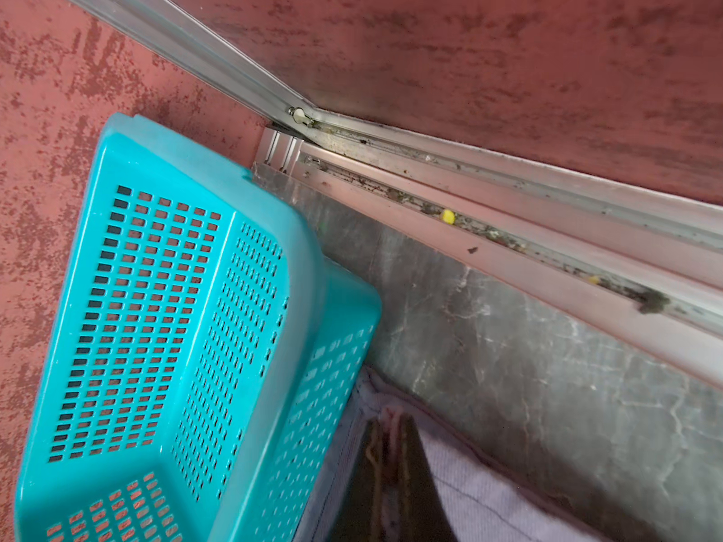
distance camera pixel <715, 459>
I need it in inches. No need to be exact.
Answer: 4
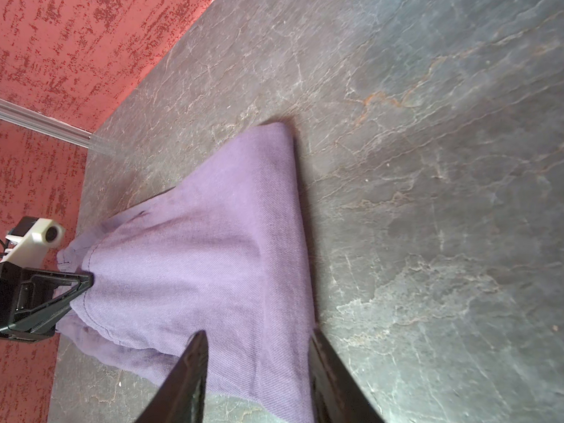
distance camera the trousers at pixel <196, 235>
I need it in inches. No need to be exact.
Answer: 11
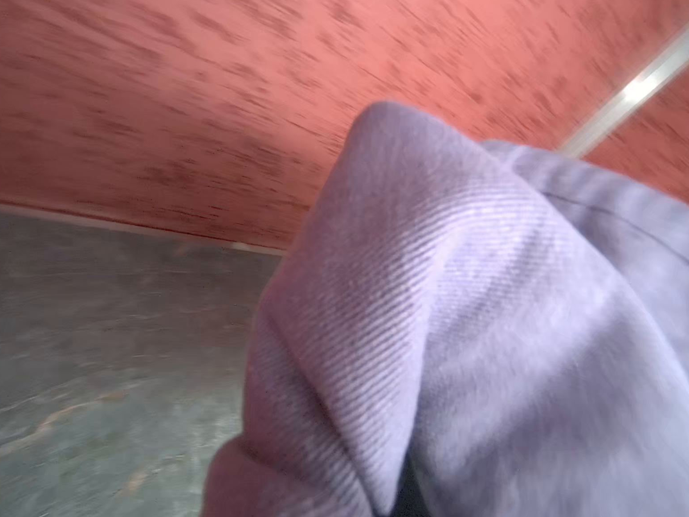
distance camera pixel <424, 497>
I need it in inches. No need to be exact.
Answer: 3
